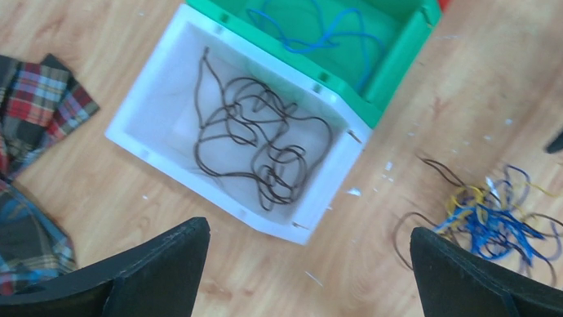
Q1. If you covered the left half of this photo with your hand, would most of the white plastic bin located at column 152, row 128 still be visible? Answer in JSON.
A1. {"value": "no"}

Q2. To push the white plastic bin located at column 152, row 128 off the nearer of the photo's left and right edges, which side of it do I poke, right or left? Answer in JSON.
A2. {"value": "right"}

